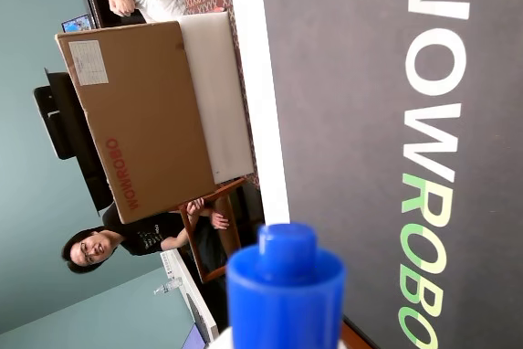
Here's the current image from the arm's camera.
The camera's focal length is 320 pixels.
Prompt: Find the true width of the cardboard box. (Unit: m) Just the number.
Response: 0.220

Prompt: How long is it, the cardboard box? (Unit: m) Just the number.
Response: 0.391

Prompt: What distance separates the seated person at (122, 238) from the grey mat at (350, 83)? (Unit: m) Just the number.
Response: 1.995

